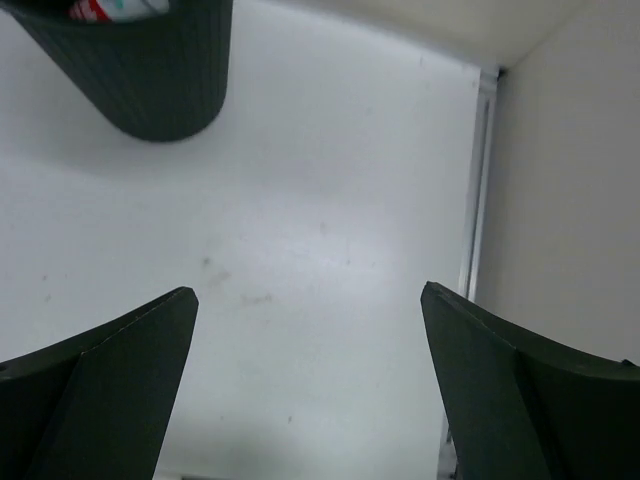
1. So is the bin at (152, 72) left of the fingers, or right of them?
left
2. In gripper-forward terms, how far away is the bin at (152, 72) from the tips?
28.2 centimeters
